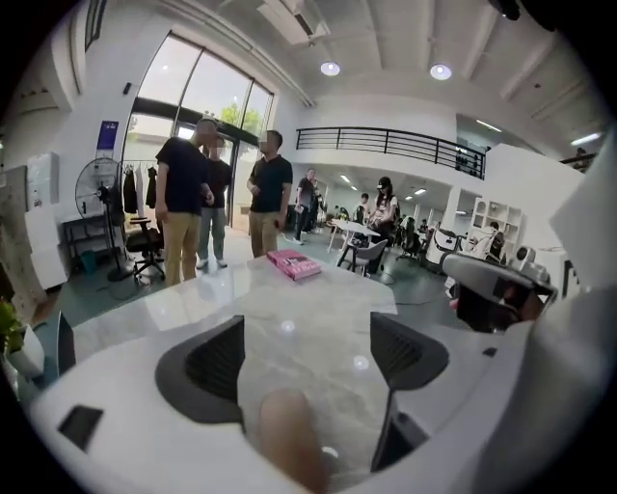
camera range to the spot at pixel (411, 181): 3.91 meters
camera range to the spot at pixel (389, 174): 3.85 meters
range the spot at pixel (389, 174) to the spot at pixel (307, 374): 5.02 meters
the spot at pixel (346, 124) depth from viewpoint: 3.80 meters
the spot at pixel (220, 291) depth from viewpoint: 0.41 meters
